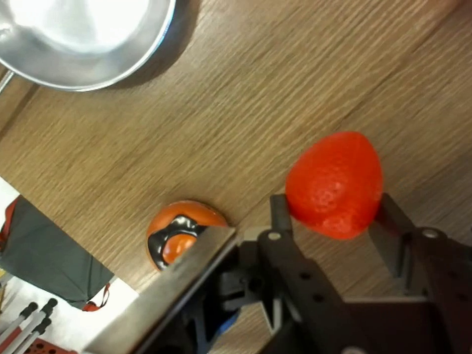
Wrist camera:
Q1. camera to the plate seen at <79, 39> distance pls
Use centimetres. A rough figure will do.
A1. 23 cm

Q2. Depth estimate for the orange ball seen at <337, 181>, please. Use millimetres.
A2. 152 mm

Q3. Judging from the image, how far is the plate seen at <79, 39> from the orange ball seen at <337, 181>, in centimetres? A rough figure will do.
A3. 19 cm

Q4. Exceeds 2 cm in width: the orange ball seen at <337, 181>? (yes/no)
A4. Yes

